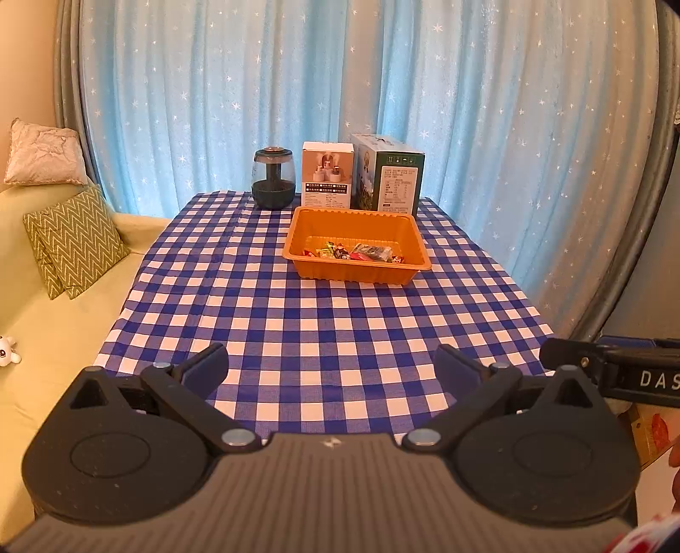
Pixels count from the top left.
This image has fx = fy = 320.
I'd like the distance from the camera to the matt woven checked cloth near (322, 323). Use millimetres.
521 mm

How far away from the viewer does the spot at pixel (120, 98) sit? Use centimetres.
101.8 cm

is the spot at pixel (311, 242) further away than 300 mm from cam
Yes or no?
yes

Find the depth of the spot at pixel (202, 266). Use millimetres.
630 mm

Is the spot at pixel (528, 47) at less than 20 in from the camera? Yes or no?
no

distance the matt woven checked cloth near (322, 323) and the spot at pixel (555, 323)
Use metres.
1.337 m

